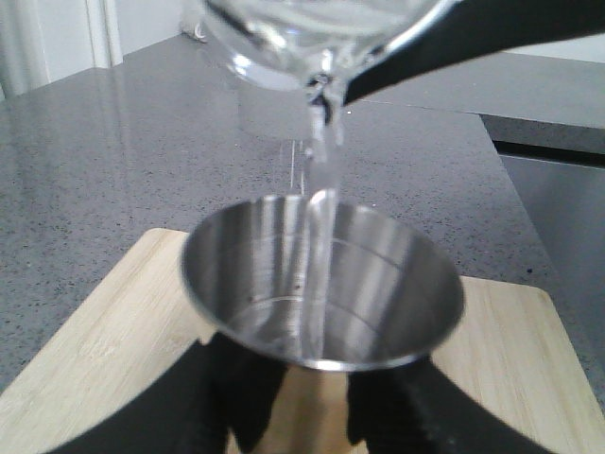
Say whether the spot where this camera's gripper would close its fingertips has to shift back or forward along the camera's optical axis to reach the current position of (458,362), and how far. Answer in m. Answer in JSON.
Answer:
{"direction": "forward", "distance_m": 0.134}

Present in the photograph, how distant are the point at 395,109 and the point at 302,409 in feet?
2.255

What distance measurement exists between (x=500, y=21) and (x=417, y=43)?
1.4 centimetres

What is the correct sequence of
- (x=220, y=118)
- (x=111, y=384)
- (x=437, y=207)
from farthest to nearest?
(x=220, y=118)
(x=437, y=207)
(x=111, y=384)

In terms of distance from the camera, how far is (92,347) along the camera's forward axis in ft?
0.777

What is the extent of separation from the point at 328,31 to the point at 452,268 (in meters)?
0.042

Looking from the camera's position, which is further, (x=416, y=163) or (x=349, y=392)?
(x=416, y=163)

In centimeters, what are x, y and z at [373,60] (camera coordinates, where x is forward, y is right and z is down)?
(8.6, 1.3, -2.7)

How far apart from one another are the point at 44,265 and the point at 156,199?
113 millimetres

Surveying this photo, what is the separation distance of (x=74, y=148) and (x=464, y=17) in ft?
1.599

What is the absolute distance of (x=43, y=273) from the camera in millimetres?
311

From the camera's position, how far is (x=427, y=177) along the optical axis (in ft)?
1.633

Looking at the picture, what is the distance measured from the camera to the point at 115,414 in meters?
0.069

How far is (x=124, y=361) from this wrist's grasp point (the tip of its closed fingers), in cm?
15.0

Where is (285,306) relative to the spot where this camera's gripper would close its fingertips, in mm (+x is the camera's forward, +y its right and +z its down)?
(-20, -3, -13)

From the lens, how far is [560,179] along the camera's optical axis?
73.6 cm

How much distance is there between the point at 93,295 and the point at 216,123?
1.175 ft

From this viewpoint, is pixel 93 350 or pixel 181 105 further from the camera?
pixel 181 105

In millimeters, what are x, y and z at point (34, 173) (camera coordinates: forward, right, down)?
(433, -247, -32)

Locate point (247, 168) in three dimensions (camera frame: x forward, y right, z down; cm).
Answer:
(48.0, -5.8, -4.0)

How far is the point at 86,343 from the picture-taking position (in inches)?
9.40

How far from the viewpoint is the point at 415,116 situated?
0.681 metres

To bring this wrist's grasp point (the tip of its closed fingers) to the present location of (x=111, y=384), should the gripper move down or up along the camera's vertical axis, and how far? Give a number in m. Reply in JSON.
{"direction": "down", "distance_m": 0.049}

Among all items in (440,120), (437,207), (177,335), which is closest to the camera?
(177,335)

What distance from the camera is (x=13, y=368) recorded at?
0.793 ft

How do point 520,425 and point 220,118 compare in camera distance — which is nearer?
point 520,425

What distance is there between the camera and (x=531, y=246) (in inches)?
15.43
